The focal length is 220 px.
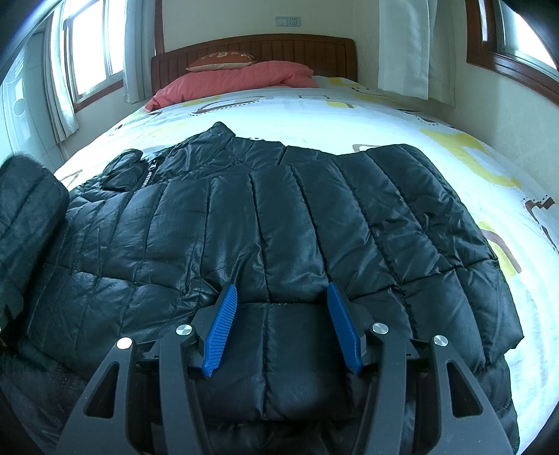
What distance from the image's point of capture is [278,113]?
421 mm

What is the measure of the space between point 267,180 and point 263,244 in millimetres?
70

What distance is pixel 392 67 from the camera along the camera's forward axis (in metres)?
0.40

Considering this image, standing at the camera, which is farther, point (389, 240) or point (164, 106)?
point (164, 106)

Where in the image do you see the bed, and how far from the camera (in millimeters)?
[349, 112], 444 millimeters

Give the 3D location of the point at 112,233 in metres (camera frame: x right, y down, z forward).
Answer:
(-0.142, -0.002, 0.138)

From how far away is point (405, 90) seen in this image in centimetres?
41.3

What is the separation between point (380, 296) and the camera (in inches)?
4.09

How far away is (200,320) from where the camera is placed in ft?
0.26

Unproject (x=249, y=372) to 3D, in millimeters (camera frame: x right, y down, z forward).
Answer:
(-15, 63, 83)

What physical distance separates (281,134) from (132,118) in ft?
3.23

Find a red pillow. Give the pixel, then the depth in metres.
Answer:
(238, 82), 0.800 metres

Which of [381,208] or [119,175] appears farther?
[119,175]

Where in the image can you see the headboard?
[255,49]

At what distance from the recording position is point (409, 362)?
5.6 centimetres

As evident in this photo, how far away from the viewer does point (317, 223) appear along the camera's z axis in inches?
5.51

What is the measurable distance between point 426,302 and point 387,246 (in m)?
0.04

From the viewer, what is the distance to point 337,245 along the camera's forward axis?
127mm

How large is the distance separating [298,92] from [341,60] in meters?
0.81

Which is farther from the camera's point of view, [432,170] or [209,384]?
[432,170]

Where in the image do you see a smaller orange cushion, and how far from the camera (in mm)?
(220, 61), 805 mm
